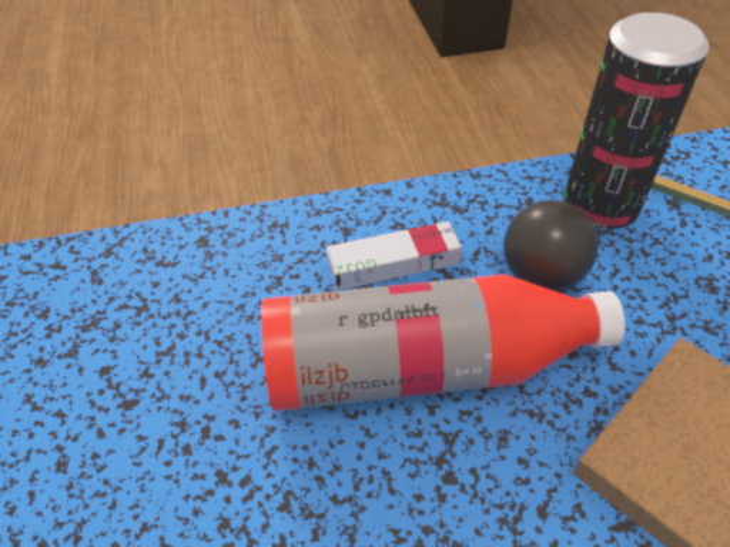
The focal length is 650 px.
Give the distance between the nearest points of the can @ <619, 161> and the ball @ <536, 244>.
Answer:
About 0.028 m.
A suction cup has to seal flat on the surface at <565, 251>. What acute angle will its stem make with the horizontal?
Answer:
About 40 deg.
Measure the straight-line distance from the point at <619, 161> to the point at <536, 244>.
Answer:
About 0.081 m.
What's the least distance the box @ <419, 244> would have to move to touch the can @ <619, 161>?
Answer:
About 0.088 m.
